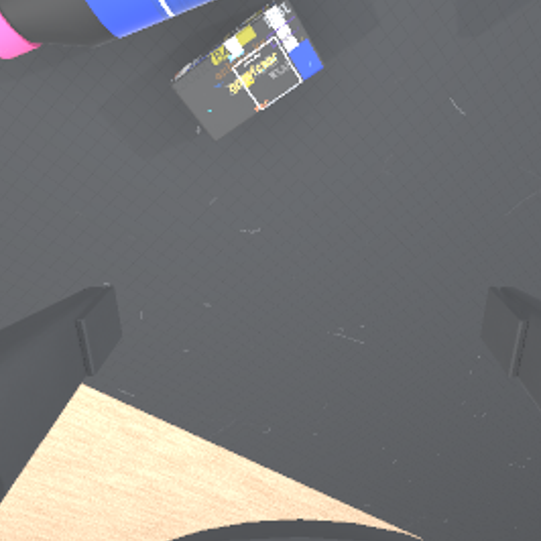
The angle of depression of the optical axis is 54 deg.
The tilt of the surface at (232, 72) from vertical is 90 deg.
